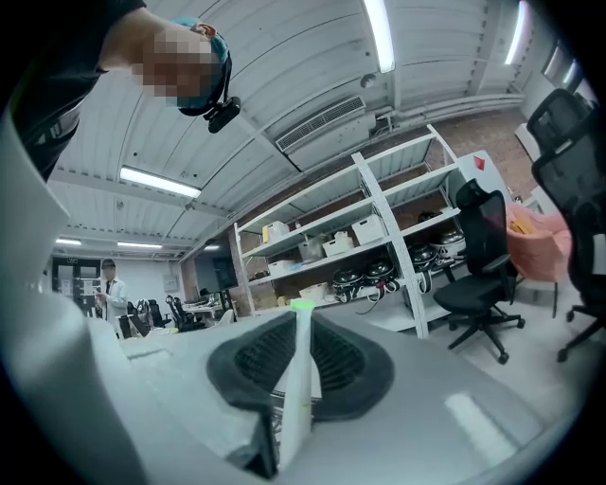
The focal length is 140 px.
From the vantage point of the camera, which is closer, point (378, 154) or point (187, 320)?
point (378, 154)

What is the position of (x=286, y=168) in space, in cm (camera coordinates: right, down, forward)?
(-31.6, -142.0, 253.8)

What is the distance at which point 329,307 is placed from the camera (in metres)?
2.04

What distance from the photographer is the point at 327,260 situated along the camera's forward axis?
1457 mm

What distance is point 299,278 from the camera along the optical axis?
2313mm

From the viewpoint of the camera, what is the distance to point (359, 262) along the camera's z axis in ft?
6.25

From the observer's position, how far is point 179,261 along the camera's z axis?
460.5cm

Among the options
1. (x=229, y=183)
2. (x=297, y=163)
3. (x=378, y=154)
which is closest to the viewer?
(x=378, y=154)

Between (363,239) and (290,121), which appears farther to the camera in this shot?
(290,121)

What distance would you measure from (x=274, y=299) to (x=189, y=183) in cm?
244.3

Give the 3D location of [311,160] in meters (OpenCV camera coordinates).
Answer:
(0.130, -1.320, 2.114)

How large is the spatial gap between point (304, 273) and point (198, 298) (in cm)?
324.2

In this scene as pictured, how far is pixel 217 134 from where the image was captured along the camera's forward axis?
1.45 meters

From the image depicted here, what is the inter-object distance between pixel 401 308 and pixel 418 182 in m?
1.40

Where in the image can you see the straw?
(295, 389)

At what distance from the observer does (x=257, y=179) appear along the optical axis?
2617 mm

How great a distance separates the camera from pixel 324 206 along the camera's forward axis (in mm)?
2194

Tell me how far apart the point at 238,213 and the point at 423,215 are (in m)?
3.33
